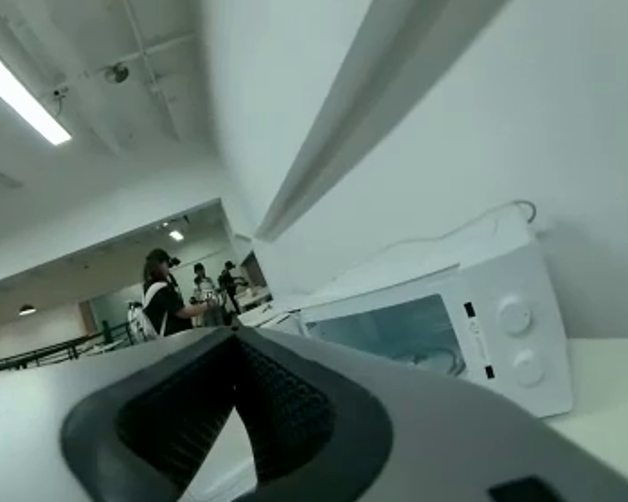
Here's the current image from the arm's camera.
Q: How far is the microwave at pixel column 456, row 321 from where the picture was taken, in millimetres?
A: 401 mm
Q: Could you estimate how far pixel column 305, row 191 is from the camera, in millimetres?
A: 1623 mm
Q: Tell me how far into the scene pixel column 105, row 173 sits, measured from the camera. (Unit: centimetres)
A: 277.1 cm
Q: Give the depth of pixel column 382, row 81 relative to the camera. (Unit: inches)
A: 27.7 in
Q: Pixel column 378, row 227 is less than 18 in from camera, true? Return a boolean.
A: false
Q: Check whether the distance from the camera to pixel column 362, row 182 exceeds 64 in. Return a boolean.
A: false
